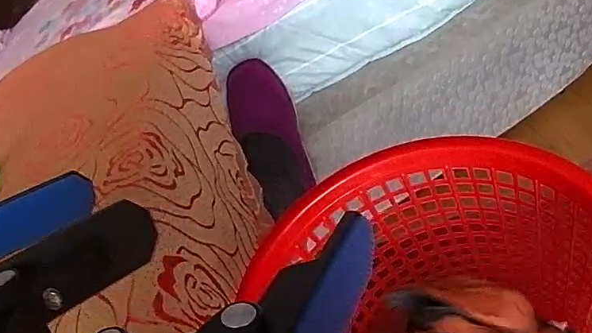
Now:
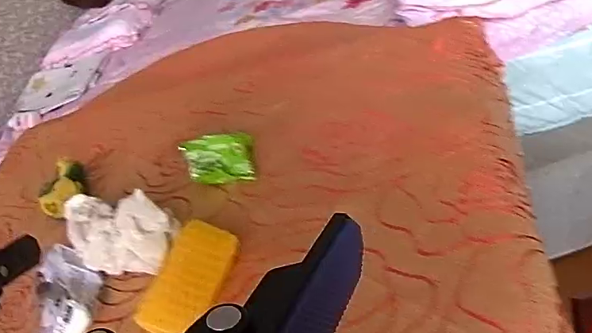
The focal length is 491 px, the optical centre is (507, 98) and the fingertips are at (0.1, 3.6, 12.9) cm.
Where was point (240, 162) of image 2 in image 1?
out of view
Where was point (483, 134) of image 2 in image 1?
[142, 111]
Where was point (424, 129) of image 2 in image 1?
[101, 119]
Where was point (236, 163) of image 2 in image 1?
out of view
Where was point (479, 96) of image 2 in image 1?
[154, 73]
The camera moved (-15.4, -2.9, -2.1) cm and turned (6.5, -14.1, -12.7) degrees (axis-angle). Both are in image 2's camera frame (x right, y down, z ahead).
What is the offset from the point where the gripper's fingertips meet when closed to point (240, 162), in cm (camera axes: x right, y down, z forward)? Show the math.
In image 1: out of view, so can't triangulate
Estimated depth ≈ 30.6 cm
Right of the camera ≈ -18.8 cm
Down from the camera ≈ 4.5 cm
Offset = (right, down, depth) - fingertips = (-18.8, 4.5, 30.6) - (0.1, 3.6, 12.9) = (-18.9, 0.9, 17.7) cm
Between the fingers? no
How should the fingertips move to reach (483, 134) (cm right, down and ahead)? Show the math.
In image 1: (142, 111)
Lens distortion: too large to triangulate
Estimated depth ≈ 32.2 cm
Right of the camera = (x - centre x) * depth / focal length = (483 - 507) * 32.2 / 491 = -1.6 cm
Down from the camera = (y - centre y) * depth / focal length = (134 - 98) * 32.2 / 491 = 2.4 cm
Offset = (right, down, depth) - fingertips = (-1.6, 2.4, 32.2) - (0.1, 3.6, 12.9) = (-1.7, -1.2, 19.3) cm
Between the fingers? no
